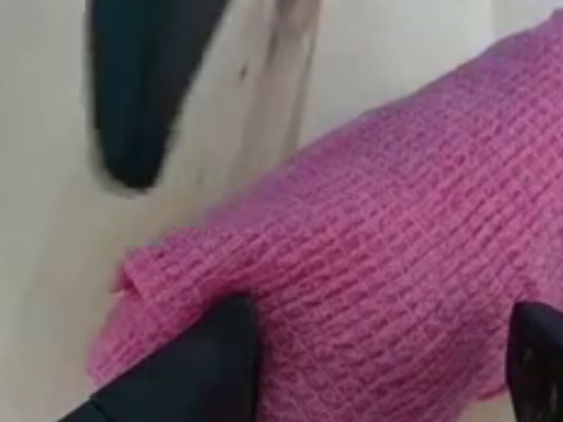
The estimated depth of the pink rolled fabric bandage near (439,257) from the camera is 4.5 in.
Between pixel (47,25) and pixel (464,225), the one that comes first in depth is pixel (464,225).
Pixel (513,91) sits 5.1 in from the camera.
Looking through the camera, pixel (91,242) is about 6.0 in away.
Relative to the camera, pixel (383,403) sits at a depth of 4.4 in.
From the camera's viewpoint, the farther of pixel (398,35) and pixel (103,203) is pixel (398,35).
